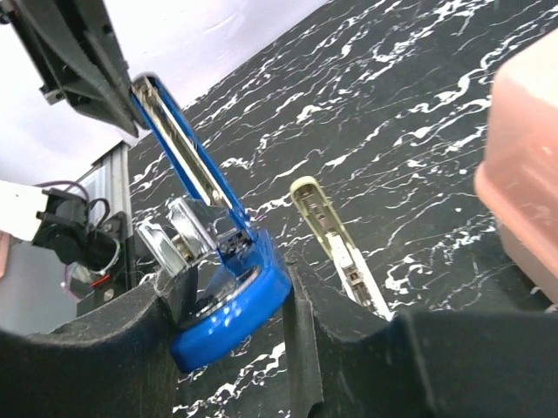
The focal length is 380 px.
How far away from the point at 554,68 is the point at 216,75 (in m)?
0.683

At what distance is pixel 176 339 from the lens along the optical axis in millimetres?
101

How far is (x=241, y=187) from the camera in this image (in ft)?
1.884

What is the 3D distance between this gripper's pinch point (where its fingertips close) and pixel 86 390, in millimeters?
96

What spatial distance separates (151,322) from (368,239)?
0.371m

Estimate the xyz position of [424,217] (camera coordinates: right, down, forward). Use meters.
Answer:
(0.155, 0.009, 0.414)

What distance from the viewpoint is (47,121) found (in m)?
0.744

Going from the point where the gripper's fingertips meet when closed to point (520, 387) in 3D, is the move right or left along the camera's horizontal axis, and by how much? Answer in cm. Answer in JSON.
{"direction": "right", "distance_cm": 3.6}

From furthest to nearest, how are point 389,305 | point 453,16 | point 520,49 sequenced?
point 453,16
point 520,49
point 389,305

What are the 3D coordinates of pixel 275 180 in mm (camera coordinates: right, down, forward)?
(-7, -41, 548)

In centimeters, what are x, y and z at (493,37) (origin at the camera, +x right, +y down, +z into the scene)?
(27.9, -22.3, 50.6)

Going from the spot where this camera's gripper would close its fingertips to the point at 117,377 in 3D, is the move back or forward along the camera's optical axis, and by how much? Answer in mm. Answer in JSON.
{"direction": "back", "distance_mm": 88}

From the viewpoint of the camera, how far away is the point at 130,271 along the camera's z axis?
23.21 inches

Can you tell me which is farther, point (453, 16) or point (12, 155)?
point (12, 155)

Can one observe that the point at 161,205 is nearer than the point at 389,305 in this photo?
No

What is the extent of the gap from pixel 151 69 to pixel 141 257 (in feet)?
1.248

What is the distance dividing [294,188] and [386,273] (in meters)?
0.136

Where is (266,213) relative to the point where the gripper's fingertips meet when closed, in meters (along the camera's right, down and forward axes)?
(-0.002, -0.012, 0.373)

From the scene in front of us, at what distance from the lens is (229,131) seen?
669 millimetres

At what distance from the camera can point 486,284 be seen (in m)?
0.350

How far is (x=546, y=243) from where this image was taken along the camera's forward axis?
237 mm

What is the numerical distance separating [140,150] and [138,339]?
2.541 feet

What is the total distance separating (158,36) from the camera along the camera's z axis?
697 millimetres

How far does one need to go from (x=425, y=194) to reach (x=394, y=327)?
0.418m

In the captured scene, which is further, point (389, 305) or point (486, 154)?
point (389, 305)

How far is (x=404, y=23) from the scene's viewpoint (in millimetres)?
606

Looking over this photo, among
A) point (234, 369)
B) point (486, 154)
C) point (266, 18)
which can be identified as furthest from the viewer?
point (266, 18)
